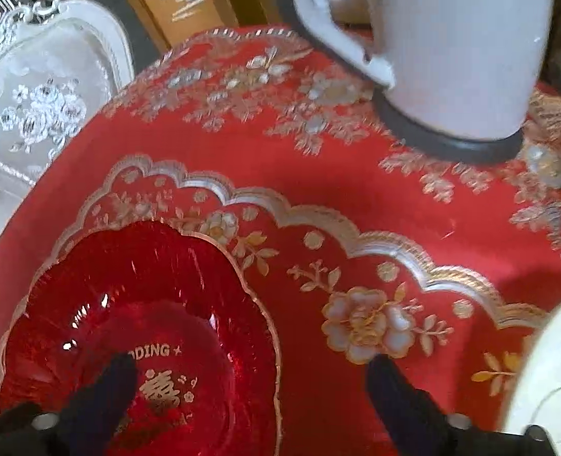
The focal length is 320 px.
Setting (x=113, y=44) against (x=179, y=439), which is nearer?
(x=179, y=439)

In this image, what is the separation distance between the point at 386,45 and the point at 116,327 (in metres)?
0.27

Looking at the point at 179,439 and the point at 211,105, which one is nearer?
the point at 179,439

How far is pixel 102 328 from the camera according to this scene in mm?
193

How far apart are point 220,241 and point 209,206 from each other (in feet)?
0.11

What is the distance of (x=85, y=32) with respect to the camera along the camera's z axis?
468 mm

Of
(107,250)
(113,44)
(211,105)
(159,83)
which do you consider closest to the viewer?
(107,250)

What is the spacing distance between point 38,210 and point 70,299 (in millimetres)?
218

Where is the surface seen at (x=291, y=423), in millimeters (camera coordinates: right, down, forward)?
(8, 101, 142)

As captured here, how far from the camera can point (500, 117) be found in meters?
0.17

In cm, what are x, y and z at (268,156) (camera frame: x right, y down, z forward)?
(-0.9, -5.8, 24.8)

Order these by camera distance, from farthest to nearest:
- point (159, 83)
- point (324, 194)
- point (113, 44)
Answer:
point (113, 44)
point (159, 83)
point (324, 194)

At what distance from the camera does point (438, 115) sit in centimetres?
19.4

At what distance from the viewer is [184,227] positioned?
229 mm

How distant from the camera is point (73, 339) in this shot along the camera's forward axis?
18.3 cm

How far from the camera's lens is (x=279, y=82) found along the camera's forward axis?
0.31 metres

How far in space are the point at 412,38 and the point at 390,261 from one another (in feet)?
0.47

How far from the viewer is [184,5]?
783 millimetres

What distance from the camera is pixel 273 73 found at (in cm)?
32.2

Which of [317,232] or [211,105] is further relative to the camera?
[211,105]

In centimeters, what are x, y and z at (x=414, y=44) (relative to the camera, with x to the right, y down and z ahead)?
(8.6, -11.8, 16.2)

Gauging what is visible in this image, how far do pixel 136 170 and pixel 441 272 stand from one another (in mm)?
276

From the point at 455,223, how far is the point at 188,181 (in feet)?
0.68
